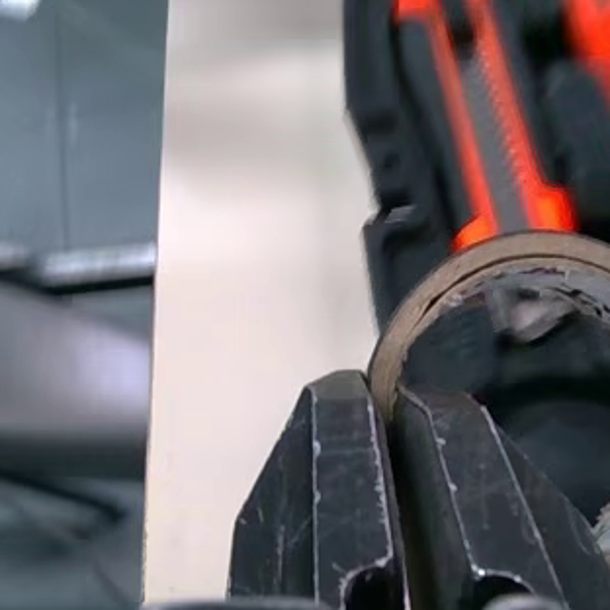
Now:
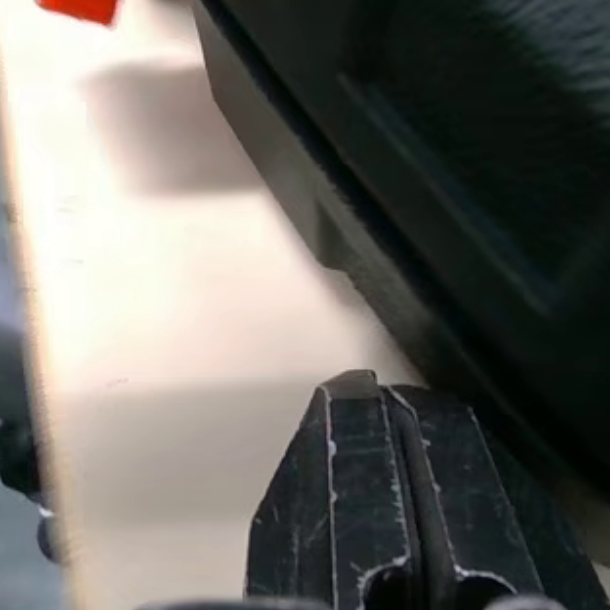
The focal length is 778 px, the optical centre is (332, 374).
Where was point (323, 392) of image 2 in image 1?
on the gripper
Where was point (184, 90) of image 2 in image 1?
hidden
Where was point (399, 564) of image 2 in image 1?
on the gripper
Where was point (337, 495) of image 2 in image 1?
on the gripper
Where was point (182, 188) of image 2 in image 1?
hidden
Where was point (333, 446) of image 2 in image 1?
on the gripper
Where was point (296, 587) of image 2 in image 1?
on the gripper
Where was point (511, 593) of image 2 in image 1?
on the gripper
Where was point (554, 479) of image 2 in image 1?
on the gripper
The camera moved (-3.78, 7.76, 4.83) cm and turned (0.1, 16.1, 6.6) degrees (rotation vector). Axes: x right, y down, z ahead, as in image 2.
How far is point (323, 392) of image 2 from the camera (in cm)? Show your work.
Match in image 1: it moves with the camera, so can't triangulate
Depth ≈ 9.1 cm
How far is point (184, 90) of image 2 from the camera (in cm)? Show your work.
Match in image 1: hidden, so can't triangulate
Depth ≈ 13.6 cm
